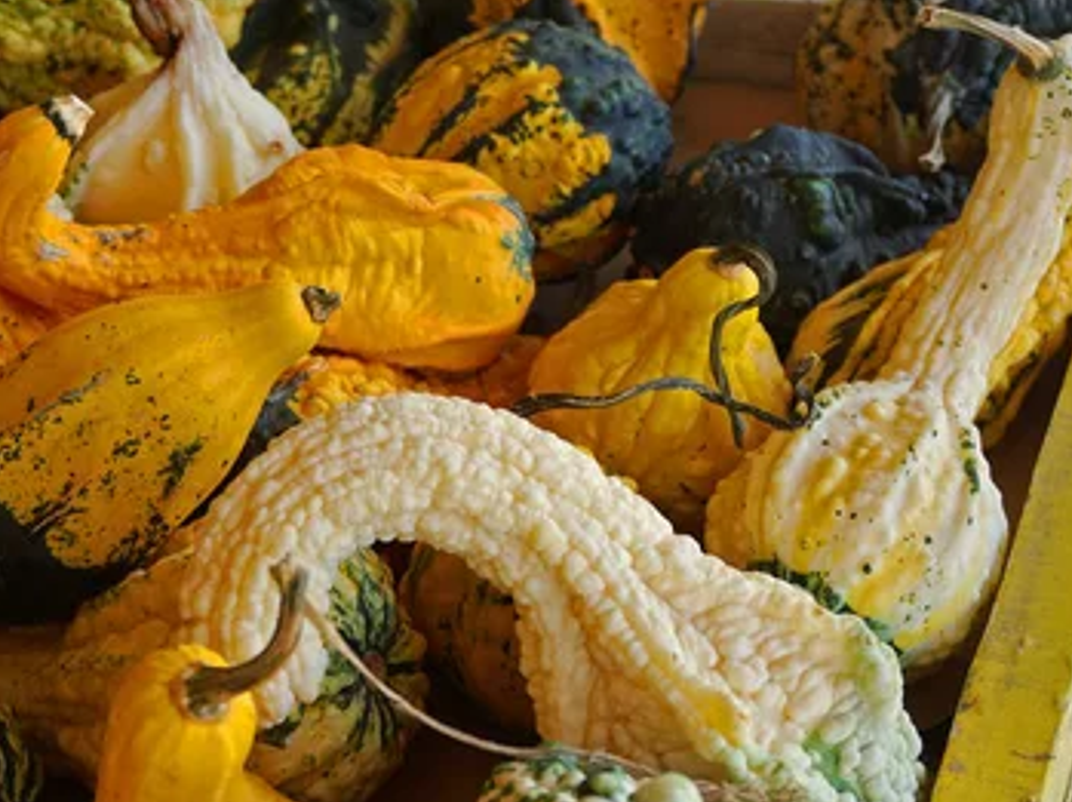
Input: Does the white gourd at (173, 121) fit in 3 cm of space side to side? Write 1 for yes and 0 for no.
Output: 0
